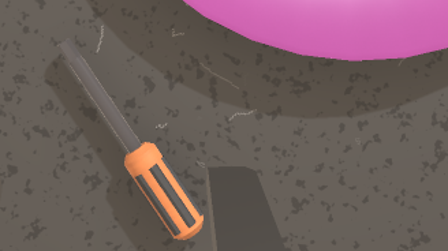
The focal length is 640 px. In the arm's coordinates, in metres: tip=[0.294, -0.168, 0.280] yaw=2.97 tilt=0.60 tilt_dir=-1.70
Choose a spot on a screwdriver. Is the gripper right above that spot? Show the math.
Screwdriver: pixel (142, 158)
Going straight down, the gripper lands at: (147, 71)
Gap right in the picture ≈ -0.002 m
Gap up in the picture ≈ -0.039 m
Picture right, in the arm's axes = (cos(yaw), sin(yaw)) = (cos(2.97), sin(2.97)) = (-0.985, 0.171)
Picture up, in the arm's axes = (-sin(yaw), cos(yaw)) = (-0.171, -0.985)
Move = gap right × picture right + gap up × picture up = -0.002 × (-0.985, 0.171) + (-0.039) × (-0.171, -0.985) = (0.009, 0.038) m
New position = tip + move = (0.294, -0.168) + (0.009, 0.038) = (0.303, -0.130) m
Distance to move = √(0.009² + 0.038²) = 0.039 m
Lined up (within 0.02 m)? 0.039 ≥ 0.02, so no
